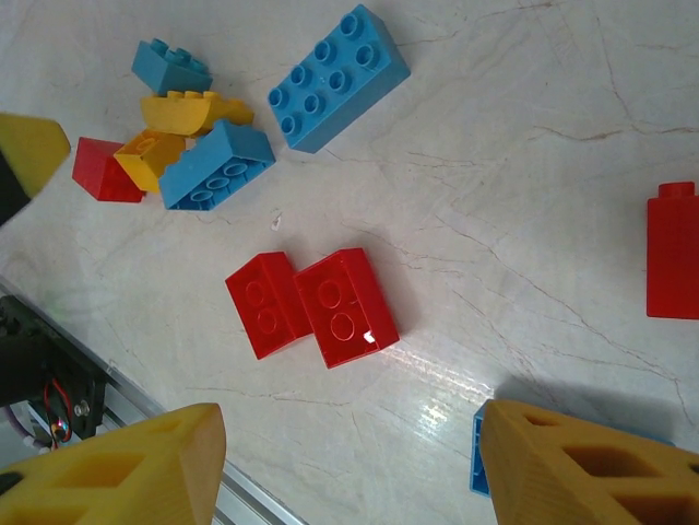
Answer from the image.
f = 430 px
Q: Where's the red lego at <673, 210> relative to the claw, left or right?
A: right
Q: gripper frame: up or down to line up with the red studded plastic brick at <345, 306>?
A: down
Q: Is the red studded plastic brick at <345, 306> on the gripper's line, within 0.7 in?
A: no
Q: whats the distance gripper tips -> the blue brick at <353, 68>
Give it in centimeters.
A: 15.2
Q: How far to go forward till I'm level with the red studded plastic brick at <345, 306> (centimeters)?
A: 9.9
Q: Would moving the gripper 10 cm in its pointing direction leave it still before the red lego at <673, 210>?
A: no
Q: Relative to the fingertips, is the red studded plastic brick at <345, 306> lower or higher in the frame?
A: higher
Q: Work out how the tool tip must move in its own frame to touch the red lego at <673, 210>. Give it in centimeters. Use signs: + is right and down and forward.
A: [10.1, -2.9, 5.9]
